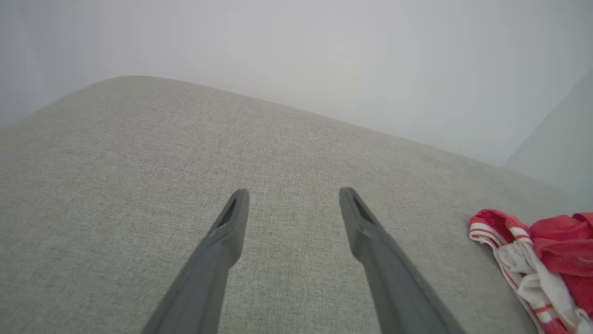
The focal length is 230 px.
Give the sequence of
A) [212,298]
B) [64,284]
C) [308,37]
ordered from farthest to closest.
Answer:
1. [308,37]
2. [64,284]
3. [212,298]

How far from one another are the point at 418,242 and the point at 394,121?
0.467 metres

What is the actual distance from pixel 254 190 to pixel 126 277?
115 mm

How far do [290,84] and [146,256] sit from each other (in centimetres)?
48.8

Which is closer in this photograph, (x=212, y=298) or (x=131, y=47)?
(x=212, y=298)

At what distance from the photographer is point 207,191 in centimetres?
21.1

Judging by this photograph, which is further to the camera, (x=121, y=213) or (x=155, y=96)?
(x=155, y=96)

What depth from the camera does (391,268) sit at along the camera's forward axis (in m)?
0.066

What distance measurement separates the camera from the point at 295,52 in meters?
0.526

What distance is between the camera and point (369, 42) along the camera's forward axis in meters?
0.514

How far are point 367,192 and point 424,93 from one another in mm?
454

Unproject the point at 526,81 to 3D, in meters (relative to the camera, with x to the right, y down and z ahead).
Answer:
(0.592, -0.194, 0.562)

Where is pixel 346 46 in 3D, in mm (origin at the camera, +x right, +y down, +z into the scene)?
(116, -252, 519)

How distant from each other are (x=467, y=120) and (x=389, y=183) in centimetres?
51.1

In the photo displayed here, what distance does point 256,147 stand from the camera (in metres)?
0.282

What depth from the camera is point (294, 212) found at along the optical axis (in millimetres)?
214

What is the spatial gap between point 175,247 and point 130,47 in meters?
0.552

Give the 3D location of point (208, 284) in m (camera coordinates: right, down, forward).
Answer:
(-0.025, 0.036, 0.064)

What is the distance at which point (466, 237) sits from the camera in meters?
0.243

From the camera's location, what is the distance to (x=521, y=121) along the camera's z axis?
0.625 metres

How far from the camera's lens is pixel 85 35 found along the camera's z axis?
497mm

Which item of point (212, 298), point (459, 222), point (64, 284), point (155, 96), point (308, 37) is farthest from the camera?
point (308, 37)

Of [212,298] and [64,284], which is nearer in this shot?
[212,298]
